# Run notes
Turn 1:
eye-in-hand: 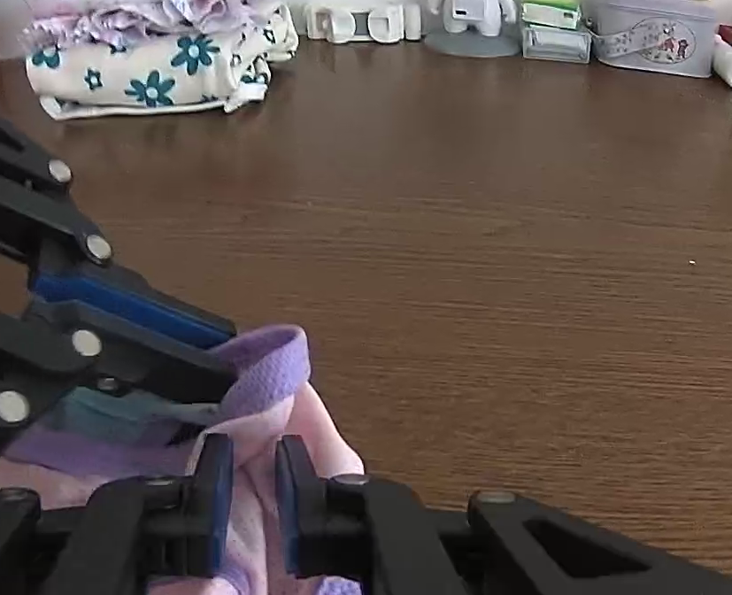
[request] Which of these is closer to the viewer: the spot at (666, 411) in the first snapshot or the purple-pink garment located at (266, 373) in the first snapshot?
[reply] The purple-pink garment located at (266, 373) in the first snapshot.
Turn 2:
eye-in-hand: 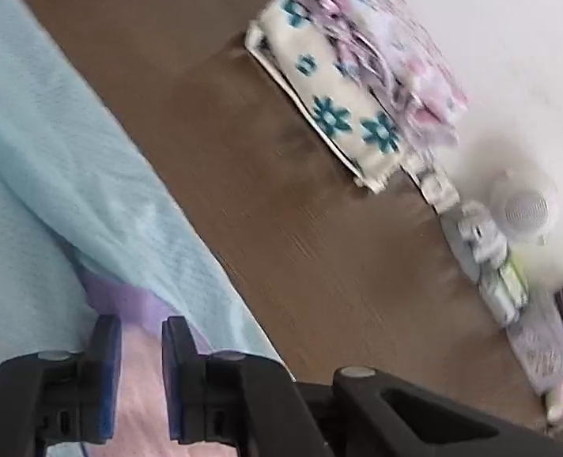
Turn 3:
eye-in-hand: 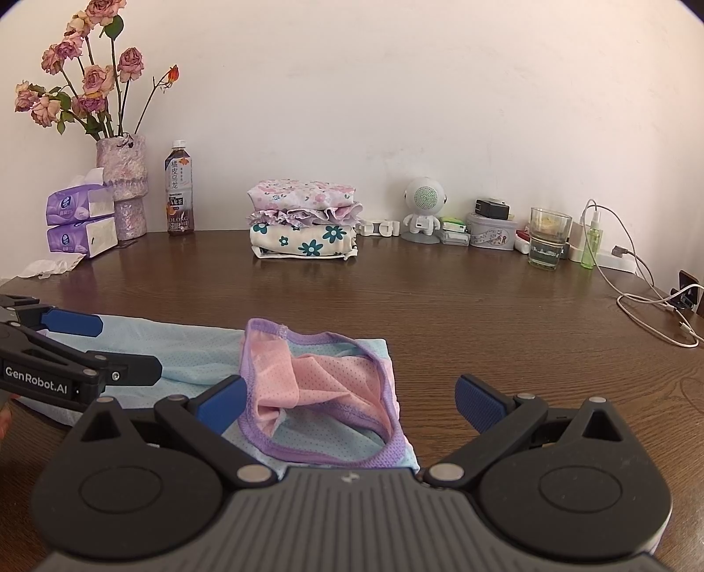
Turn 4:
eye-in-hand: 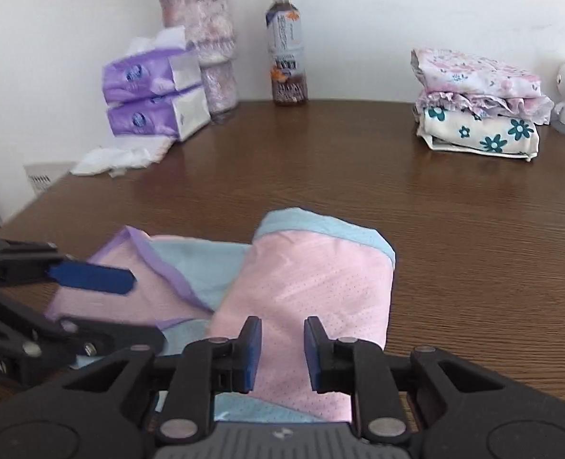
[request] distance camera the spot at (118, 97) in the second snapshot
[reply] Around 26.9 centimetres.
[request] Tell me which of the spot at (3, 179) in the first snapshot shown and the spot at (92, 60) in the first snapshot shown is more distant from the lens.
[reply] The spot at (92, 60) in the first snapshot shown.
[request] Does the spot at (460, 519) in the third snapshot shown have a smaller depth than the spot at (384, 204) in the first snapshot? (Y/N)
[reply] Y.
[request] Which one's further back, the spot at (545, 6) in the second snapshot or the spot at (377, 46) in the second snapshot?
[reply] The spot at (545, 6) in the second snapshot.
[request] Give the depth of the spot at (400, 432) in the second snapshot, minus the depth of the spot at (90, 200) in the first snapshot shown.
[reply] -24.3 centimetres.
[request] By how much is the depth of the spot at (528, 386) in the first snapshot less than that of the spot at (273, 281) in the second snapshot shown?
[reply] 8.3 centimetres.
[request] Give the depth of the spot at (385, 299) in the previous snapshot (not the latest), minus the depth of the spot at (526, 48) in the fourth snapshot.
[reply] -8.2 centimetres.
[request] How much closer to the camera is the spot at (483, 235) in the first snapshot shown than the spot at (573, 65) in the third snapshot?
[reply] 25.1 centimetres.
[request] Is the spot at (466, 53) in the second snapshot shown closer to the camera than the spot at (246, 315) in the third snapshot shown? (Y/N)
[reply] N.
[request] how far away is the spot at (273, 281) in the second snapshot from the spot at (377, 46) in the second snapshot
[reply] Around 23.3 centimetres.
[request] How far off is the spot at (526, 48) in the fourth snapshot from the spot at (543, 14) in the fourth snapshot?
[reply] Around 8.1 centimetres.
